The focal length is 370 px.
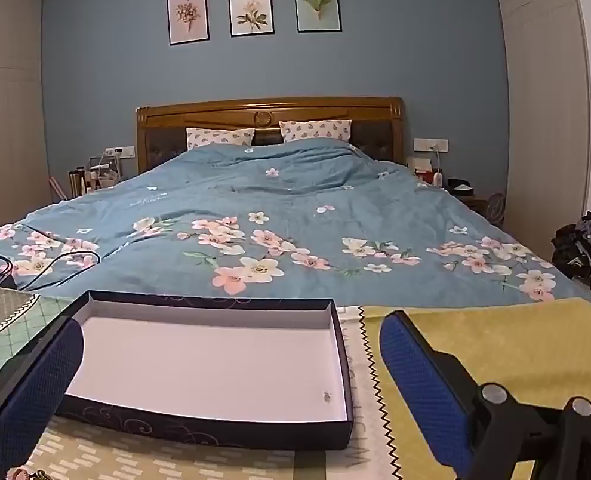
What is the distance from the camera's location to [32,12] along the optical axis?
1.971m

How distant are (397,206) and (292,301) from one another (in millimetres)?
963

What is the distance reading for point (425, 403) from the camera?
0.281 feet

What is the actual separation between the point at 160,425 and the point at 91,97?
2821mm

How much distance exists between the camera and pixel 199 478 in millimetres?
208

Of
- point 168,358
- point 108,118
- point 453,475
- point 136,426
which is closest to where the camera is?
point 453,475

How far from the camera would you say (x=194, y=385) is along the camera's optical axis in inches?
11.94

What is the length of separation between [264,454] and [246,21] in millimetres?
2511

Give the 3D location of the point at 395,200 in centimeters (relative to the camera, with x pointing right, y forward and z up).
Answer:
(38.1, 134.8, 14.2)

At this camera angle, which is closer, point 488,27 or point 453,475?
point 453,475

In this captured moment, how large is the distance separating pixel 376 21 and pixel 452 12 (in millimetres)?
588

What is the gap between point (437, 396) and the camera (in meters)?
0.080

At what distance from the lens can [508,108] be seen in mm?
2221

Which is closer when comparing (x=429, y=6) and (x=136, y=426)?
(x=136, y=426)

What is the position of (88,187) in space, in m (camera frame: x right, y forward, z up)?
(-1.449, 2.276, 0.366)

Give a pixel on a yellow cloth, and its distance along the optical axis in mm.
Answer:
[526,351], 326 mm

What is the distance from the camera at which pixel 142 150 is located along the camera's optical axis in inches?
92.08

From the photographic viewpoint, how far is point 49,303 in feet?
1.348
